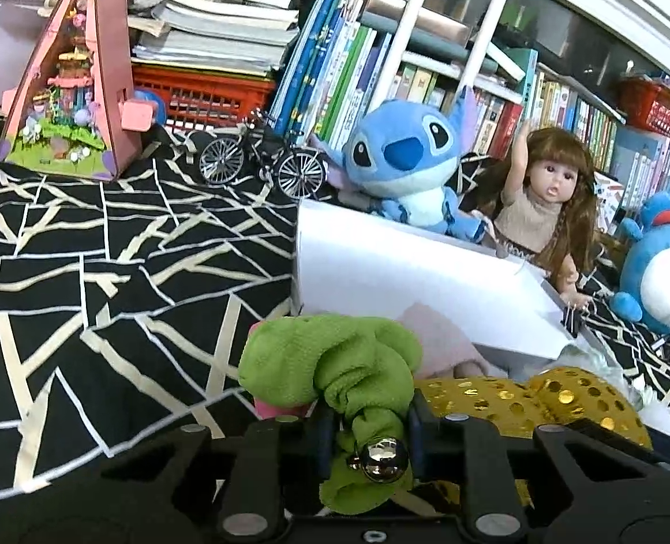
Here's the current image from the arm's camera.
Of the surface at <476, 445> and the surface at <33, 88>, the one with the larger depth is the surface at <33, 88>.
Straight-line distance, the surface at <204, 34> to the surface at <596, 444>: 60.7 cm.
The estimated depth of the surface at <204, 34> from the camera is 50.3 cm.
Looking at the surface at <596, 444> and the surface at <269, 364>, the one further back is the surface at <269, 364>.
